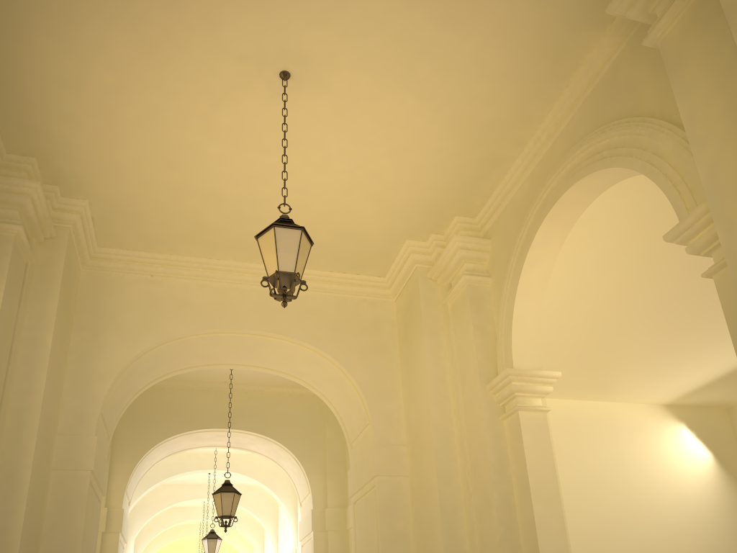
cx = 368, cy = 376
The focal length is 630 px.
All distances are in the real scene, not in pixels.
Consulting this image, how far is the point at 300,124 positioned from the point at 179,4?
5.45 ft

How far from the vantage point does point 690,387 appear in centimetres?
1508

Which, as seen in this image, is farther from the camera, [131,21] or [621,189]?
[621,189]

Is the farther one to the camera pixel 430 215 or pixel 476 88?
pixel 430 215

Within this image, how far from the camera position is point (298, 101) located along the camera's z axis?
20.9ft

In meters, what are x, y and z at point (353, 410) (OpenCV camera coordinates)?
(-0.23, 0.51, 9.50)

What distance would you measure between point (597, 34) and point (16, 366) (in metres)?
6.74

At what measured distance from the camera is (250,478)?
17929mm

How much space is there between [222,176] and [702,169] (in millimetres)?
5101

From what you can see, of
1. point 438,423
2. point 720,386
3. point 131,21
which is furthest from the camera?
point 720,386

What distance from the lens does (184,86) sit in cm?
614

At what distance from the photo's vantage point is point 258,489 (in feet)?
70.9

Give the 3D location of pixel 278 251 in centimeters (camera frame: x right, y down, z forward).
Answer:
(-73, -102, 512)

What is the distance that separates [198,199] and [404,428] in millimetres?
4085

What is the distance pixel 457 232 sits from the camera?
8405mm

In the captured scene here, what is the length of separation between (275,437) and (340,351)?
451 cm

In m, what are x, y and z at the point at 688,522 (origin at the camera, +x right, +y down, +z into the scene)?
(7.62, 3.46, 15.01)

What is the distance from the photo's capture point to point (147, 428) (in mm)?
12414

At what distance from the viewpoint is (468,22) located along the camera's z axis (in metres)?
5.66

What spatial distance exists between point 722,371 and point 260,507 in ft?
47.4

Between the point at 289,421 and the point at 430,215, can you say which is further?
the point at 289,421

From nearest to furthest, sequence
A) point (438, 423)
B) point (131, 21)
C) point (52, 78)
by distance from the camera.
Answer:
point (131, 21), point (52, 78), point (438, 423)

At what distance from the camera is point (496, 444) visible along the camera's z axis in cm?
720
